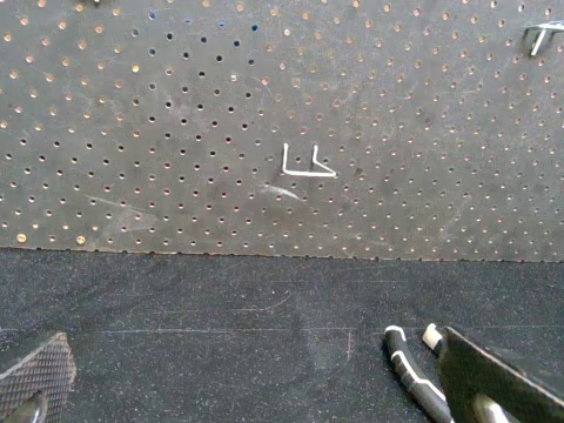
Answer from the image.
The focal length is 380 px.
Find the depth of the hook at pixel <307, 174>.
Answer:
352 mm, roughly.
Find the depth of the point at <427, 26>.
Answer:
321 mm, roughly.
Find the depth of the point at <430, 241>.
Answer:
421 mm, roughly.
